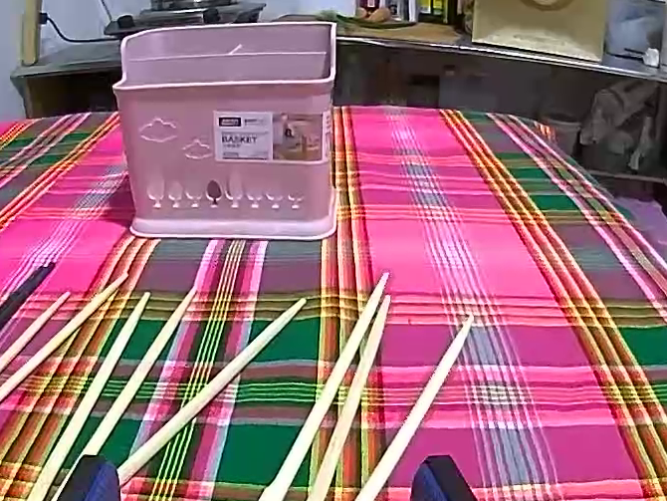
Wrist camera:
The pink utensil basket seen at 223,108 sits 377 millimeters from the camera.
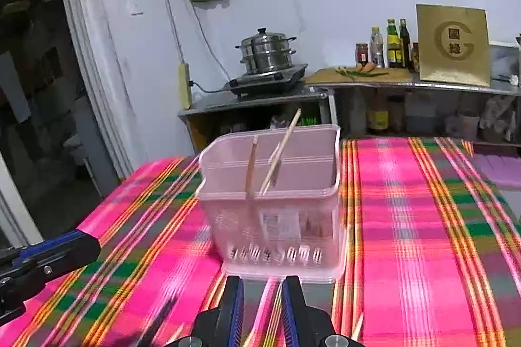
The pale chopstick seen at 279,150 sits 297 millimeters from the camera.
